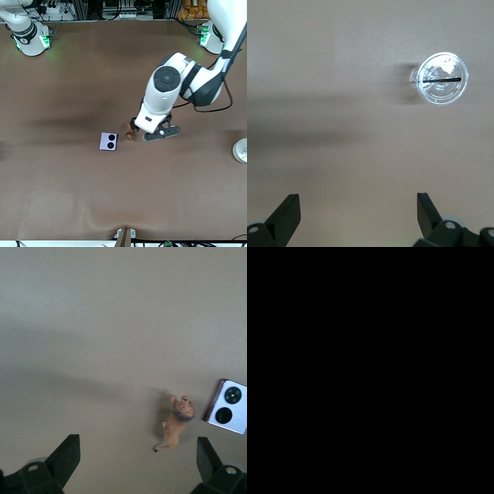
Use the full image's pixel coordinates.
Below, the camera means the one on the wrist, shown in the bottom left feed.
Prompt: How much approach distance remains between the fingertips and the lion at pixel (x=178, y=422)? [centimetres]
Response: It's 14 cm.

Prompt: Is the phone at pixel (x=233, y=405) located on the left relative to the gripper in this image?
Response: No.

Prompt: Which way to the lion at pixel (x=178, y=422) from the tool tip, left or right?
Response: Right, no doubt.

Prompt: would 47 cm of forward travel leave the gripper short of the phone at pixel (x=233, y=405)
Response: No.

